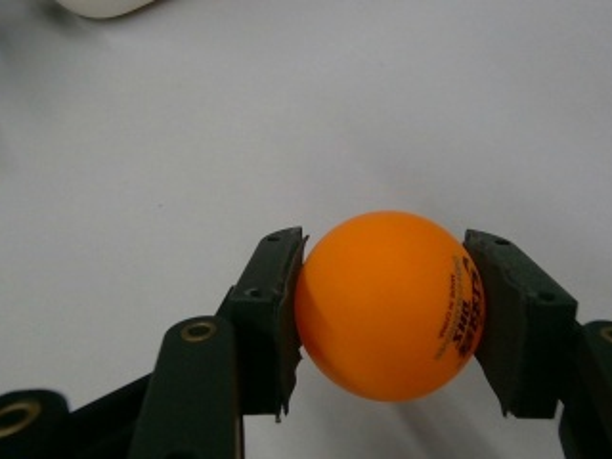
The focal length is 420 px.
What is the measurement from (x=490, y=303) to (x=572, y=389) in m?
0.020

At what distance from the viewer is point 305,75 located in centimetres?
21.1

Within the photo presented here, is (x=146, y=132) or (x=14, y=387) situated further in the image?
(x=146, y=132)

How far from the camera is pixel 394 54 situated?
0.209 meters

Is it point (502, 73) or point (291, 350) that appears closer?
point (291, 350)

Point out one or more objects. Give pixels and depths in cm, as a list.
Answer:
- orange ball [387, 305]: 7.1 cm

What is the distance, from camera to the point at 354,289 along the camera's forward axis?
74 mm

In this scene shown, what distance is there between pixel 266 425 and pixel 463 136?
5.45 inches

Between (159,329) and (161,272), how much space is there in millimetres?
23

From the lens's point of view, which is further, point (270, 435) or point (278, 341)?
point (270, 435)

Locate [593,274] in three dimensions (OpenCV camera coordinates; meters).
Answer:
(0.102, 0.016, 0.138)

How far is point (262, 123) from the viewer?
0.655 feet

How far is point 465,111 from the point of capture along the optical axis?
183mm

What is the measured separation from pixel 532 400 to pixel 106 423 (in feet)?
0.228

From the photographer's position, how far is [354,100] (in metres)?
0.198

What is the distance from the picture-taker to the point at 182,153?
19.8cm

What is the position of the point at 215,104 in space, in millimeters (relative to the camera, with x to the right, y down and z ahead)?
(-45, -63, 212)

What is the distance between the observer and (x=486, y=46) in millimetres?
201
